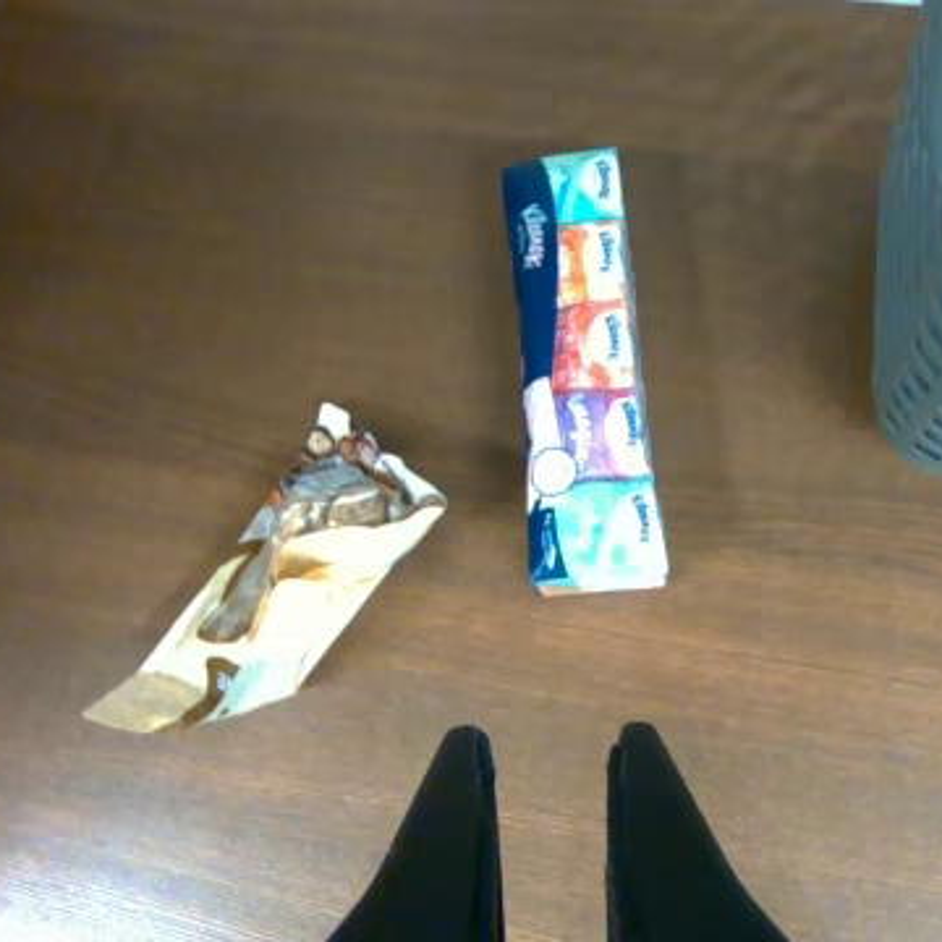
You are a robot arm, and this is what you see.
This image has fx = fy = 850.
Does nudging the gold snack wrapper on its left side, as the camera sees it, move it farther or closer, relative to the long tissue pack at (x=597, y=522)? closer
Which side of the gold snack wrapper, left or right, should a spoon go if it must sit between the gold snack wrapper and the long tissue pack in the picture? right
